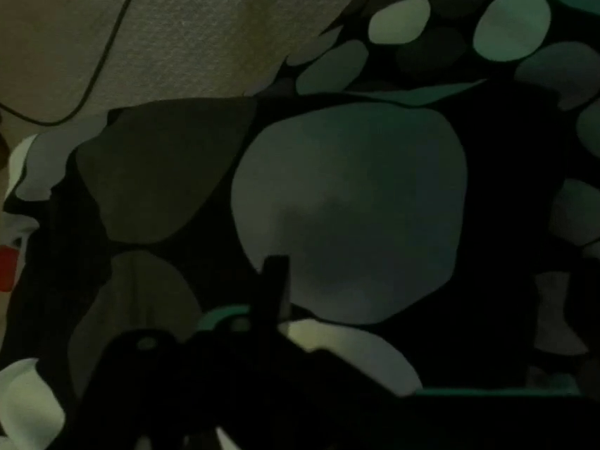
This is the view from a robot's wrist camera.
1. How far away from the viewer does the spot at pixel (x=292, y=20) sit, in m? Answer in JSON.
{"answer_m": 1.06}
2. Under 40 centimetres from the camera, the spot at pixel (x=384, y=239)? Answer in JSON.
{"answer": true}
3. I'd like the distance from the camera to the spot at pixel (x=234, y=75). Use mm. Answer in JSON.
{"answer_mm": 1106}
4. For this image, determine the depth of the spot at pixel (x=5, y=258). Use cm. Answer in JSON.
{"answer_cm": 130}
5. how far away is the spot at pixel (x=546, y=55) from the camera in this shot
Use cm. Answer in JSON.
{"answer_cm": 28}
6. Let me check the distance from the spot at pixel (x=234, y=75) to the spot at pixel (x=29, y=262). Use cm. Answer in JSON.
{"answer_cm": 80}
